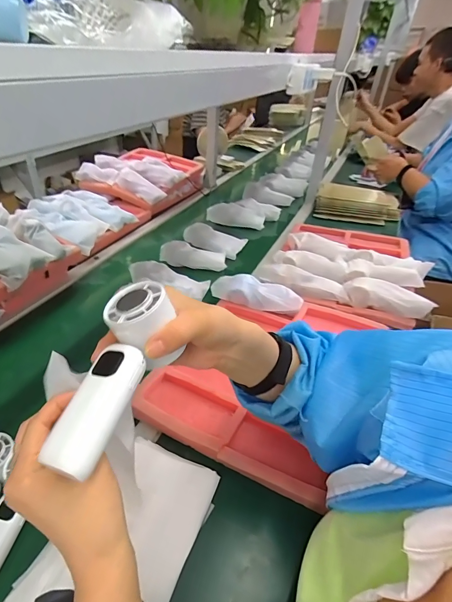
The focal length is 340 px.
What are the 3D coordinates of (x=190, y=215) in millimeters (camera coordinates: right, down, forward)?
(-164, -342, 1473)

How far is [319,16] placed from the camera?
1489 mm

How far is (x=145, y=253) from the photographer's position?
1.288 m

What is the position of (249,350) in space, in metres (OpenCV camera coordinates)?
(0.019, 0.051, 0.331)

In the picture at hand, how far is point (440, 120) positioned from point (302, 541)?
2242 mm

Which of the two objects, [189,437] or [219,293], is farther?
[219,293]

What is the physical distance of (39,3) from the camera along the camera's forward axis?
0.519 meters

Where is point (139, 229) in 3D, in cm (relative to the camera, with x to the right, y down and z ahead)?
(-30.2, -22.7, 114.9)

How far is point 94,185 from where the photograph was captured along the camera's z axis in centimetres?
125.9

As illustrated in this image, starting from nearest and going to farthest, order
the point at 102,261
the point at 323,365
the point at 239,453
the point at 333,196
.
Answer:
the point at 323,365
the point at 239,453
the point at 102,261
the point at 333,196

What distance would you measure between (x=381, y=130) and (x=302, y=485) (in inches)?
92.55

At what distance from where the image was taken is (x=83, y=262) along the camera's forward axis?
938 mm

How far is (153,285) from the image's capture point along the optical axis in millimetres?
284

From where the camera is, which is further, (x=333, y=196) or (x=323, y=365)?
(x=333, y=196)

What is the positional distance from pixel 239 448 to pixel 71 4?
0.714 meters

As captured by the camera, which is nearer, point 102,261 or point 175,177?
point 102,261

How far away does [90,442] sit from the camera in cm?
20.1

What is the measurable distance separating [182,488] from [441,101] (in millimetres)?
2262

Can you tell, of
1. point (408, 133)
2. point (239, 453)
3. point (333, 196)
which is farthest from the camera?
point (408, 133)

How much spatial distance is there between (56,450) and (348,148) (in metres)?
2.316

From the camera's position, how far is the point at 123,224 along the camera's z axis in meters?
1.100

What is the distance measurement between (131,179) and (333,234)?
0.711m

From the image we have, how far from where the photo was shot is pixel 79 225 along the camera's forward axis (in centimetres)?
95.6
